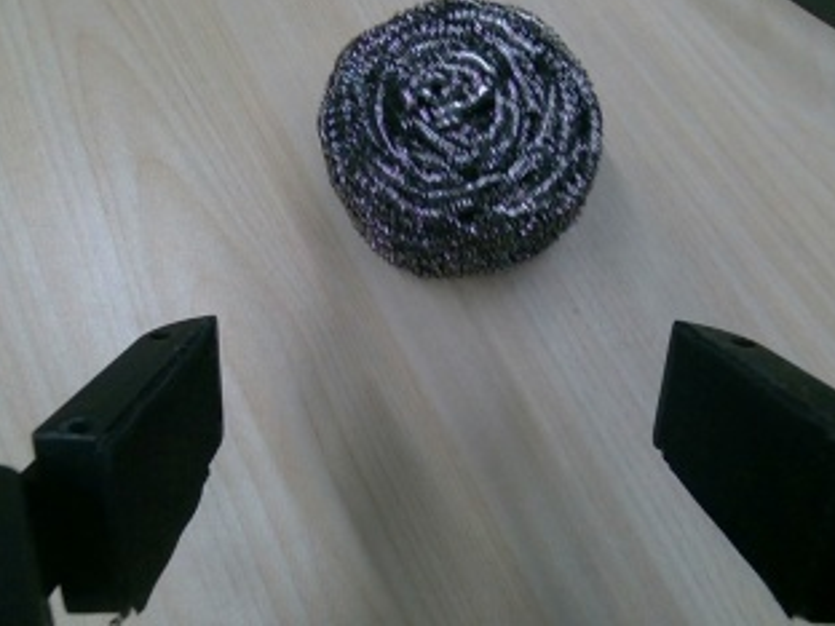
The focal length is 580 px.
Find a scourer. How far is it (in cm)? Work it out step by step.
Pixel: (461, 132)
Opposite edges: (341, 197), (585, 75)
Size in the image = sqrt((585 - 341)**2 + (197 - 75)**2) = 273 px
True size ~ 5.6 cm
Distance from the camera = focal length * true size / size in the image = 580 * 5.6 / 273 = 11.9 cm
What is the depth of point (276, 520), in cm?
13.7
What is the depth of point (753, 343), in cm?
8.4
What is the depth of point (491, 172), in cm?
11.3
